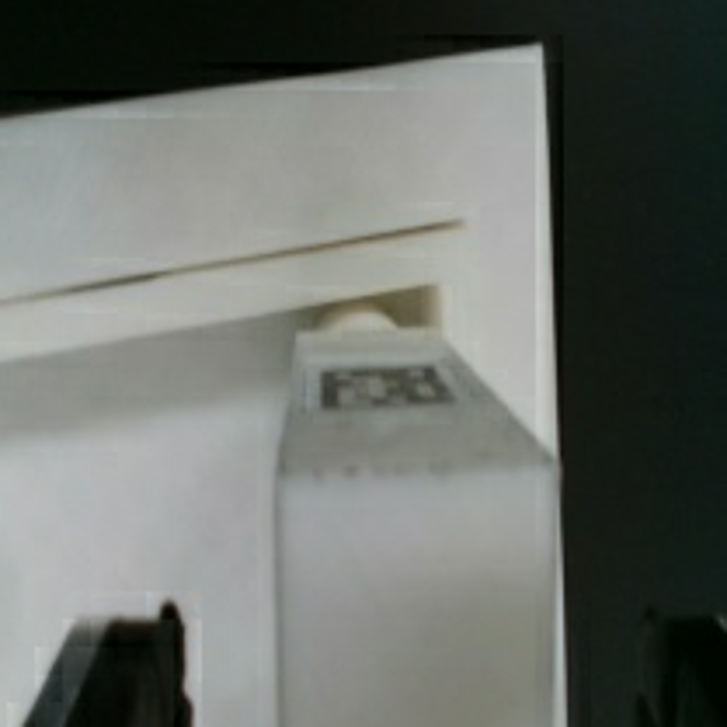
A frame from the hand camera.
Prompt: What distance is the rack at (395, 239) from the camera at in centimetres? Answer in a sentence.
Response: I can't tell, because I don't see any rack.

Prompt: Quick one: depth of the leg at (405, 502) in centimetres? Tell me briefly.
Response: Estimated at 6.0 cm.

